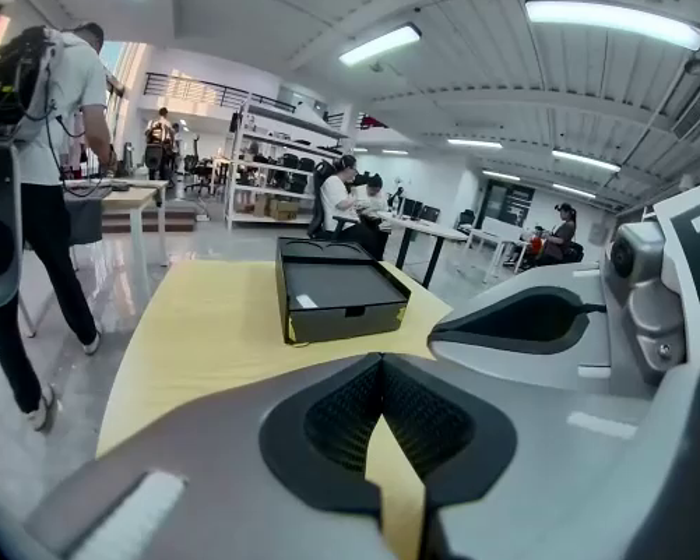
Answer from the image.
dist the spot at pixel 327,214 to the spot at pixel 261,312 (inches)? Looks like 190.7in.
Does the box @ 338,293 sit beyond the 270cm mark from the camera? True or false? false
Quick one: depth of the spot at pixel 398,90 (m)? Maybe 7.782m.
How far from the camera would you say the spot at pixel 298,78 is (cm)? I'd say 758.5cm.
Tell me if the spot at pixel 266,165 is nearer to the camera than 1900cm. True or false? true
